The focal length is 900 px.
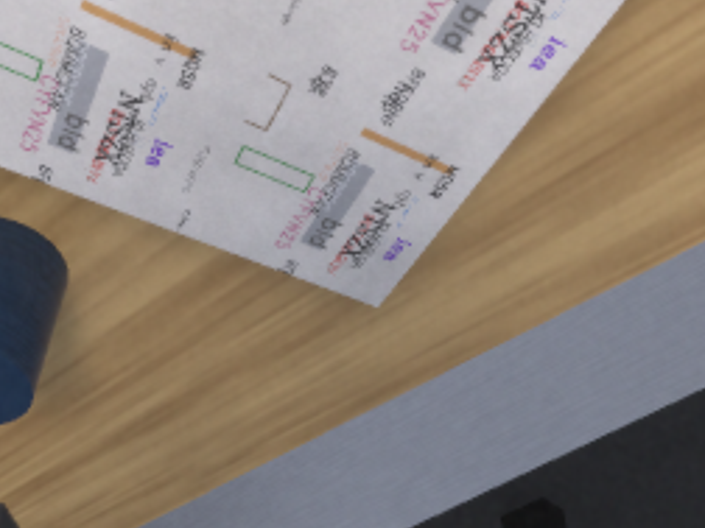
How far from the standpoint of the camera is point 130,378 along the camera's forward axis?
27.6 centimetres

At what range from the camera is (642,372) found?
0.275 metres

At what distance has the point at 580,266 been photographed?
241mm

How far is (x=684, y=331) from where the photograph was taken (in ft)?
0.859

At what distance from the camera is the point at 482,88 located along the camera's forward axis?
17.7 centimetres

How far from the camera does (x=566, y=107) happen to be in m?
0.207

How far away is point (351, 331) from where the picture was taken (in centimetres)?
26.0

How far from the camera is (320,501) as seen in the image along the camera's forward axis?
1.081 feet

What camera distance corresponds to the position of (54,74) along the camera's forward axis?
17.7 cm

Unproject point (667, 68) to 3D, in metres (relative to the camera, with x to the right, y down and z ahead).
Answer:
(0.069, -0.042, 0.200)

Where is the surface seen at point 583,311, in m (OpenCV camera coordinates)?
(0.066, 0.014, 0.256)
